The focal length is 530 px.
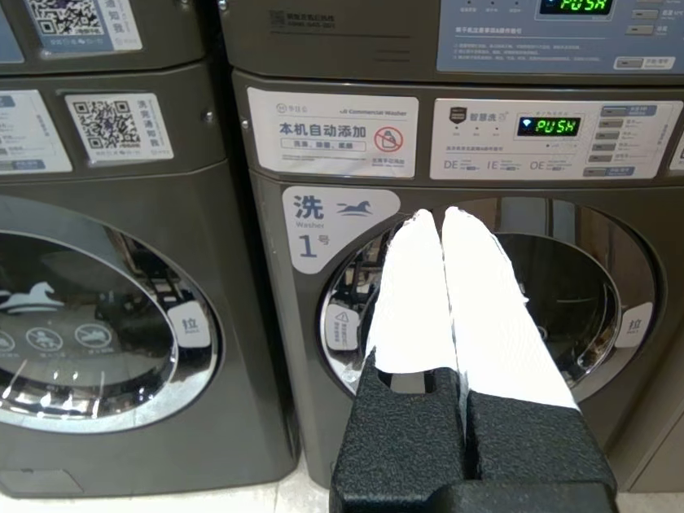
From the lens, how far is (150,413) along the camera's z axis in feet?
3.275

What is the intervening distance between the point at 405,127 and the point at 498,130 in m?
0.104

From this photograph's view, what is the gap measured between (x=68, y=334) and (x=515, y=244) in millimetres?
708

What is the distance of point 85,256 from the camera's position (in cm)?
77.9

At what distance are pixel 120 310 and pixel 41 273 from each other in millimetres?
119

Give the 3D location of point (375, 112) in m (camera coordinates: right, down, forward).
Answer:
(0.037, -0.158, 0.577)

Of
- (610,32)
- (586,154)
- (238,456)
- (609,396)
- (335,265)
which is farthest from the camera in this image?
(238,456)

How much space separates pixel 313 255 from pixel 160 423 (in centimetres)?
53.2

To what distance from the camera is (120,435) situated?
1056 mm

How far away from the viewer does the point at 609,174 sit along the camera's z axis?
606mm

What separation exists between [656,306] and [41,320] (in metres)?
0.954

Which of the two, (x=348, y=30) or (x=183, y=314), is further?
(x=183, y=314)

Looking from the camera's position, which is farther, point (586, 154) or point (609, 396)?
point (609, 396)

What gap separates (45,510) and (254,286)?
2.688 feet

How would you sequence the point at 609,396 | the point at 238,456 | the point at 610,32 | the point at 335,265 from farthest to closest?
1. the point at 238,456
2. the point at 609,396
3. the point at 335,265
4. the point at 610,32

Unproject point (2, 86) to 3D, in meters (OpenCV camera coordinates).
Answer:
(-0.360, -0.181, 0.596)

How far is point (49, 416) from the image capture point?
39.35 inches

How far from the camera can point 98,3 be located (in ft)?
1.780

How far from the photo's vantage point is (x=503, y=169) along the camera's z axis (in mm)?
608

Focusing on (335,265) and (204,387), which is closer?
(335,265)

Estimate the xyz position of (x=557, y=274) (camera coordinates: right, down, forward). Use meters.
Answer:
(0.312, 0.026, 0.743)

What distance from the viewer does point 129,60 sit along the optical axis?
582 millimetres

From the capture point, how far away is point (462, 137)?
1.916ft
